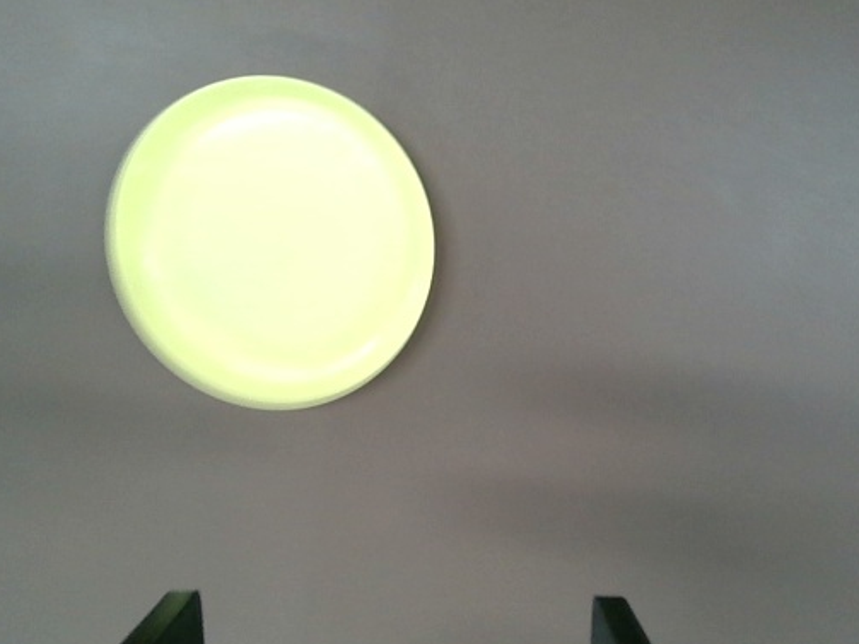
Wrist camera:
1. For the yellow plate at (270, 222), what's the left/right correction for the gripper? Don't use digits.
left nine centimetres
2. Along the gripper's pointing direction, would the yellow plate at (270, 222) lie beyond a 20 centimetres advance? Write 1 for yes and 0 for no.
1
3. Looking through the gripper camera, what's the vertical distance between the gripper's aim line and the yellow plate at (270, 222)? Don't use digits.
up twelve centimetres
